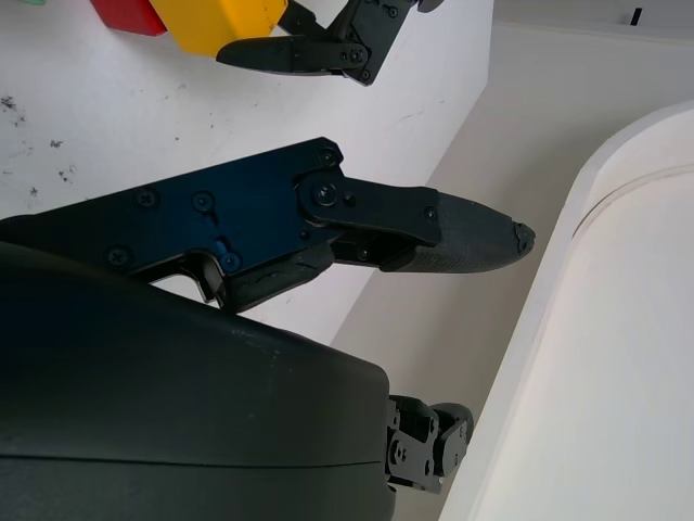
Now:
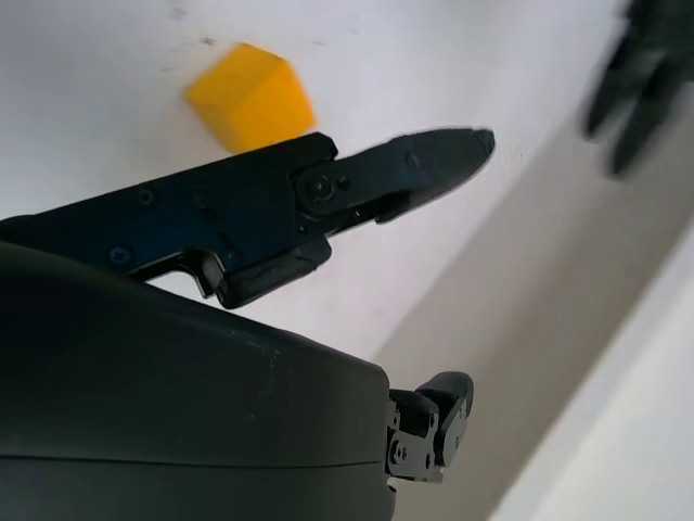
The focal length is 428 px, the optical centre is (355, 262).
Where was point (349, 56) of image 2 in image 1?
[235, 141]
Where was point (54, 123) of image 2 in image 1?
out of view
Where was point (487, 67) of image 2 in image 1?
[366, 140]
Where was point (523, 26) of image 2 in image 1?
[391, 104]
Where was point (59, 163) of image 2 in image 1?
out of view
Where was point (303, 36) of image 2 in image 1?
[186, 126]
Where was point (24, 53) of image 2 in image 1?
out of view
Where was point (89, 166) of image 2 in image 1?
out of view
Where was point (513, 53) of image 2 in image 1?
[387, 127]
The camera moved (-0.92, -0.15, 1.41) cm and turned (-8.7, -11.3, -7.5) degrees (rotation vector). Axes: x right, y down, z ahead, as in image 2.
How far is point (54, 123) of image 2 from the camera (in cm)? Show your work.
Same point in image 1: out of view, so can't triangulate
Depth by eye ≈ 21.9 cm
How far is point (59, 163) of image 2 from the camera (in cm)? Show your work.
Same point in image 1: out of view, so can't triangulate
Depth by eye ≈ 23.1 cm
